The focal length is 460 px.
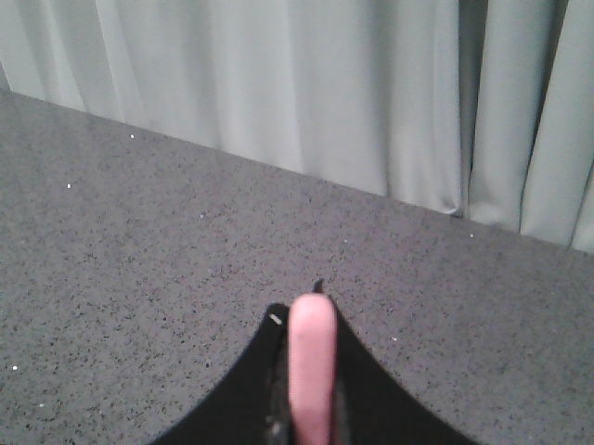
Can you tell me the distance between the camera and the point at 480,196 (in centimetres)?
49.2

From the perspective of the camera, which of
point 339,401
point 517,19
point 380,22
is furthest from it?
point 380,22

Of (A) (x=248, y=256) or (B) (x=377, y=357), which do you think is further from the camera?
(A) (x=248, y=256)

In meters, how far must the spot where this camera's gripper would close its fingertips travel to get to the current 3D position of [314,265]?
0.334

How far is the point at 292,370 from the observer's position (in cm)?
8.1

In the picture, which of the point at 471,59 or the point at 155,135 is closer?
the point at 471,59

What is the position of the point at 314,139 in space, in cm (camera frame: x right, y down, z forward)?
(2.5, -8.9, 56.3)

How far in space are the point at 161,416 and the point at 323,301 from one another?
0.939ft

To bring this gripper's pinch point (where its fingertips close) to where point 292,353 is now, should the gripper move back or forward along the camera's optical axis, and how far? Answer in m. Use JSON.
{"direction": "back", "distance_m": 0.035}

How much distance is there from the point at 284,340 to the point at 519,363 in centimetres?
33.0

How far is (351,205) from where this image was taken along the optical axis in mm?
536

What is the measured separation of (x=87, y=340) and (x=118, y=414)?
79 mm

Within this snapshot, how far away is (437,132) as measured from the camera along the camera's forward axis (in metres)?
0.473

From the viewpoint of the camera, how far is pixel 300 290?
0.420 m

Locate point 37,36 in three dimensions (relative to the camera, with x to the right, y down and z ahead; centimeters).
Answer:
(-40.5, -27.7, 72.8)

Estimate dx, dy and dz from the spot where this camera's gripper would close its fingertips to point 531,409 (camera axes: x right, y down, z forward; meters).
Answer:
(0.164, 0.107, 0.208)

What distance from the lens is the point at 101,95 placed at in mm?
721

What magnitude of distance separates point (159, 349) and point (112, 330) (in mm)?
47

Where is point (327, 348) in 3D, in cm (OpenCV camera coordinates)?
(0.6, 2.4, 8.1)

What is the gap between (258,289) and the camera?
42.2cm

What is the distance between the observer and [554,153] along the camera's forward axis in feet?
1.413

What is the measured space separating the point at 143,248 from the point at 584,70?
17.15 inches

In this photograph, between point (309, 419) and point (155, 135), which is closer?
point (309, 419)

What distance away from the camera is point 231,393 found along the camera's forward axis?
0.074m

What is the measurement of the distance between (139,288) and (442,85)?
1.118ft

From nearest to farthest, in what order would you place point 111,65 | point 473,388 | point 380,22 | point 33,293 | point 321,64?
1. point 473,388
2. point 33,293
3. point 380,22
4. point 321,64
5. point 111,65

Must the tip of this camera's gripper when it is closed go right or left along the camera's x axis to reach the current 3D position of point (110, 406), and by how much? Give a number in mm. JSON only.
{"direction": "left", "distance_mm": 133}
